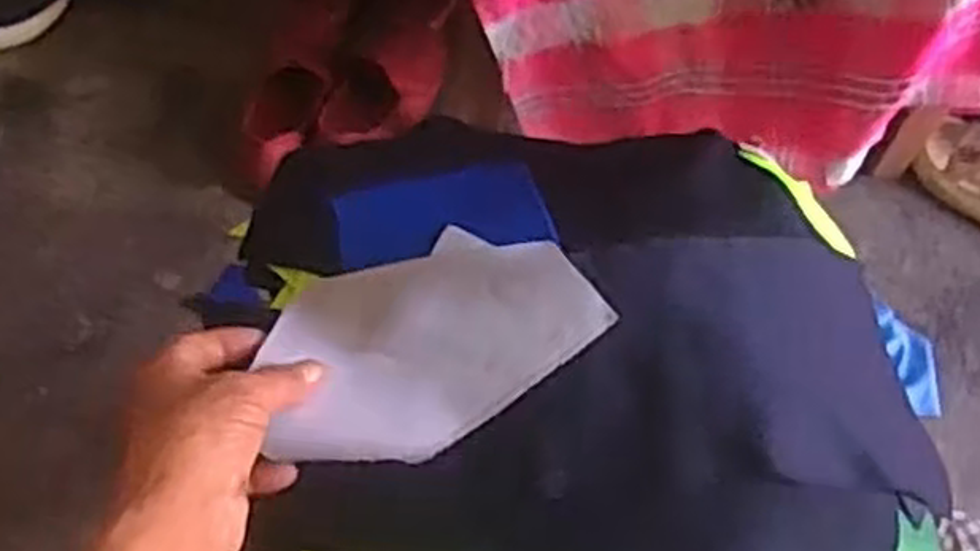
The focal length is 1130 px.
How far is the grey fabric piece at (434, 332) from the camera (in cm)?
52.3
